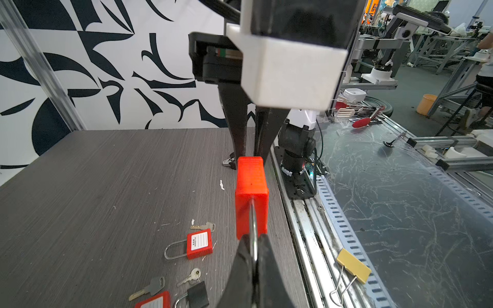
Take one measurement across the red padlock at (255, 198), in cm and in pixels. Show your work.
True span ≈ 2.0 cm
Opposite edges: (235, 198), (268, 198)
Span in the image = 268 - 235 = 33 px
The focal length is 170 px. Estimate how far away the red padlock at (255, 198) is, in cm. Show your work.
Depth = focal length * true span / span in the image = 170 * 2.0 / 33 = 10.3 cm
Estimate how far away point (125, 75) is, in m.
0.610
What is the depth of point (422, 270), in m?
0.320
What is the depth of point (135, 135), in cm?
62.6
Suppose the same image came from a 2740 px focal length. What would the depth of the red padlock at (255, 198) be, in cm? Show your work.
Depth = focal length * true span / span in the image = 2740 * 2.0 / 33 = 166.1 cm
